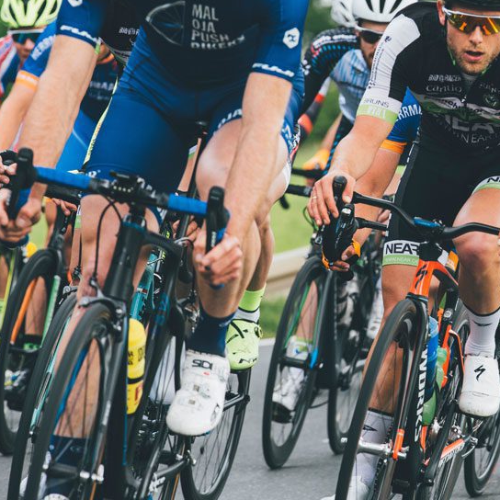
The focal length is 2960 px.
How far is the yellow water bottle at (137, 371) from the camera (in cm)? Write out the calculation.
Edges: (137, 319), (132, 414)
Physical size ≈ 29.6 cm
Size in the image = sqrt((137 - 132)^2 + (414 - 319)^2) = 95 px
Distance from the camera = focal length * physical size / size in the image = 2960 * 29.6 / 95 = 922.3 cm
